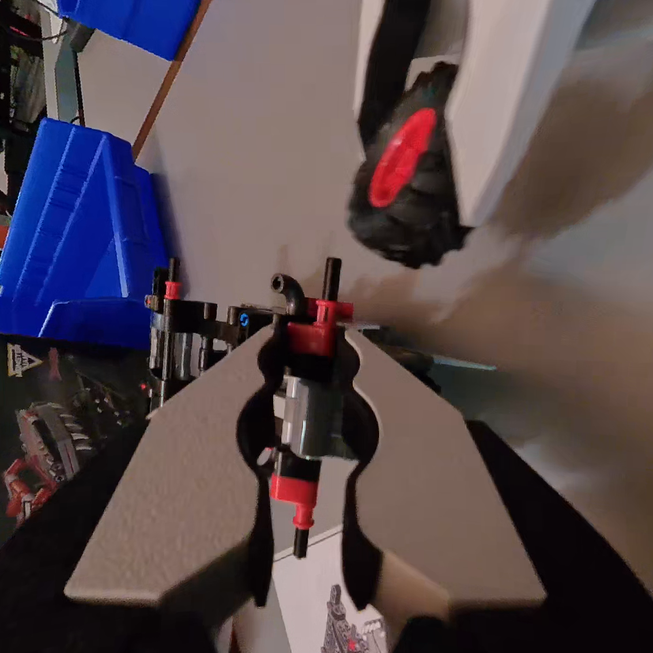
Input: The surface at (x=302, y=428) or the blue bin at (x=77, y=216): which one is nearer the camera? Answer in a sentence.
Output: That would be the surface at (x=302, y=428).
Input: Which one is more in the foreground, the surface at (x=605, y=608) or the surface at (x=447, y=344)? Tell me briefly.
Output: Looks like the surface at (x=605, y=608).
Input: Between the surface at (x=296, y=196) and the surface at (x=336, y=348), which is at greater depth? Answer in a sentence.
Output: The surface at (x=296, y=196) sits farther back.
